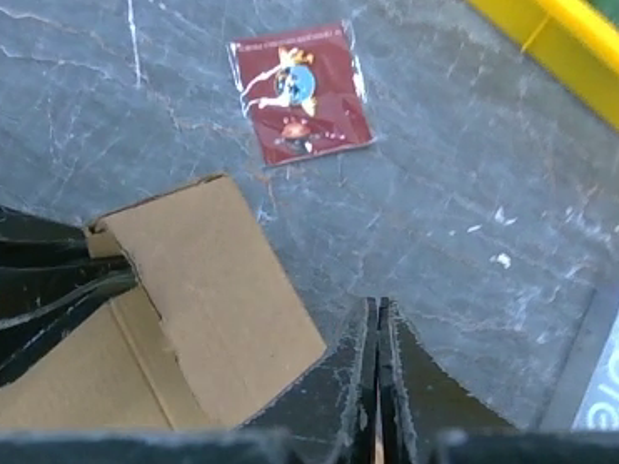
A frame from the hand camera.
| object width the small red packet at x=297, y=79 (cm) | 6.6 |
